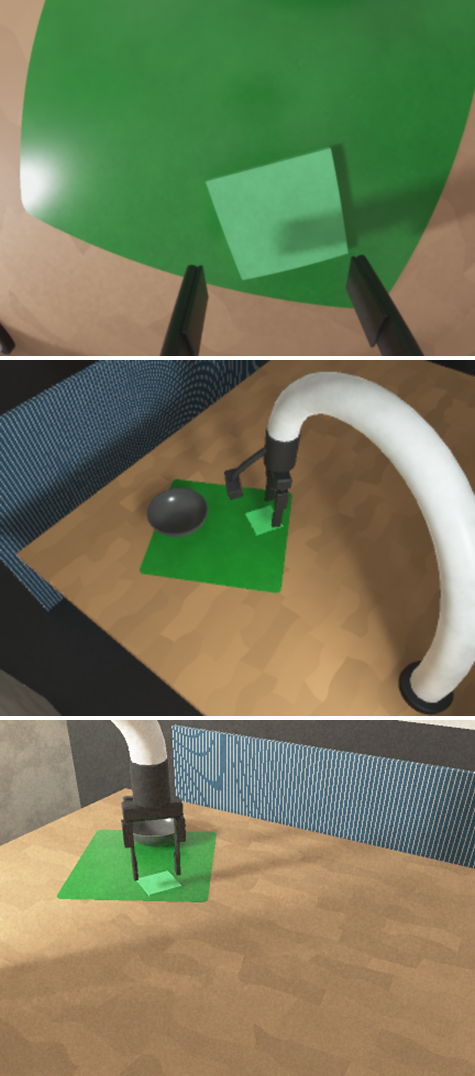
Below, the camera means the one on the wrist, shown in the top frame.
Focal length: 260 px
Prompt: Depth difference? the spot at pixel (371, 256) vs. the spot at pixel (403, 130).
a: 0.026 m b: 0.012 m
Response: a

Prompt: Report the depth value at the tile @ (281, 213).
a: 0.146 m b: 0.073 m
Response: a

Prompt: how far away is the spot at pixel (403, 130) from the tile @ (281, 213)
a: 0.780 m b: 0.375 m c: 0.181 m d: 0.087 m
Response: d

Prompt: What distance is the spot at pixel (420, 314) from the camera at?
a: 0.087 m b: 0.177 m
Response: b

Prompt: Judging by depth only, is the spot at pixel (381, 277) nearer to the viewer than the spot at pixel (215, 12)?
a: No b: Yes
Response: a

